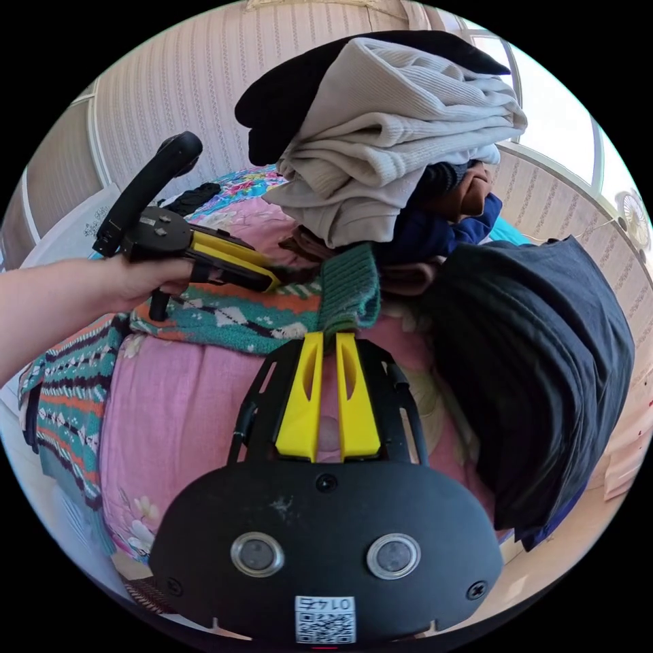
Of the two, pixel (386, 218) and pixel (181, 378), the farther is pixel (181, 378).
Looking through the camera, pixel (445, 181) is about 113mm away.
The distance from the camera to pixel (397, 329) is 220mm.
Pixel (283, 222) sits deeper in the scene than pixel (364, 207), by 239mm.
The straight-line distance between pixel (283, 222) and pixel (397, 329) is 356mm.
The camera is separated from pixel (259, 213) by 444mm.
